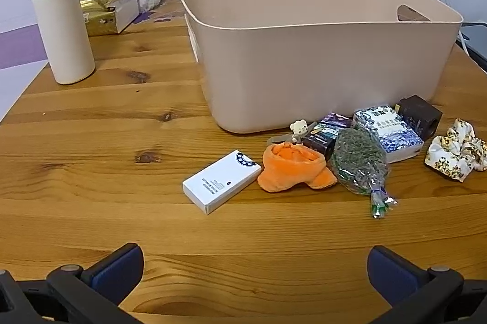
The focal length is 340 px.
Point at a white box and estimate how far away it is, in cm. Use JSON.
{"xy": [222, 180], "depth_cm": 27.3}
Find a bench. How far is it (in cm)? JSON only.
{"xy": [73, 160], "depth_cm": 31.2}
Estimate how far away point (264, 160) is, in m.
0.28
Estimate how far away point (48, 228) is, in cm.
25.1
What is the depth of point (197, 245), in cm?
24.7
